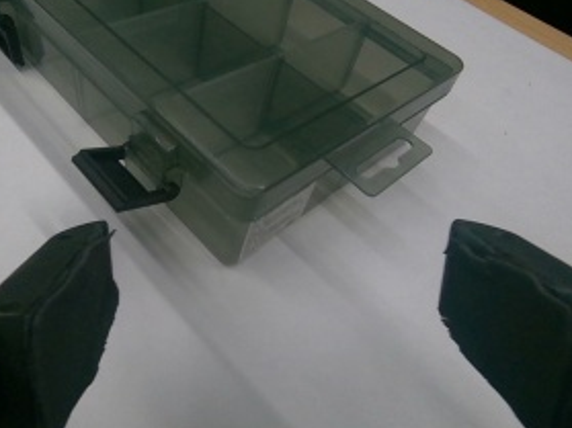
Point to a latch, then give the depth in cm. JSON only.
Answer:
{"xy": [130, 177], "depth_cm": 14.5}

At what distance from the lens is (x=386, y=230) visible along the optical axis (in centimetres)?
19.7

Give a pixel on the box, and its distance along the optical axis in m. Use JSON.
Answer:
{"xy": [234, 84], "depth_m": 0.162}

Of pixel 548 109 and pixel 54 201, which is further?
pixel 548 109

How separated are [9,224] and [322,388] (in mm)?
125

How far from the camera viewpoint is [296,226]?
0.610 ft

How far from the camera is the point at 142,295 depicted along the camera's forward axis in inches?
5.90

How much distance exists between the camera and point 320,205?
19.7cm

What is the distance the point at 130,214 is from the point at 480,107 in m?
0.212

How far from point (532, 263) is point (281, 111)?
0.102 meters

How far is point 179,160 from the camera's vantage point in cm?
14.1

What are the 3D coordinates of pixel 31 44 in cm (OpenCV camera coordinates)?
(-11.5, -7.7, 19.0)

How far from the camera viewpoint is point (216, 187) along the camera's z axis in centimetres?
13.4

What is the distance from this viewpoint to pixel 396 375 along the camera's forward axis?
157 millimetres

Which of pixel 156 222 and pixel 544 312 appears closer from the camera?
pixel 544 312

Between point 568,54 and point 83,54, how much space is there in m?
0.391

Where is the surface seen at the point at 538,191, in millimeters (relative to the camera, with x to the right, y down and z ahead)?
(125, -11, 238)

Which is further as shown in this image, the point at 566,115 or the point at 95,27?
the point at 566,115

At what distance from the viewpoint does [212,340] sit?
0.482 ft
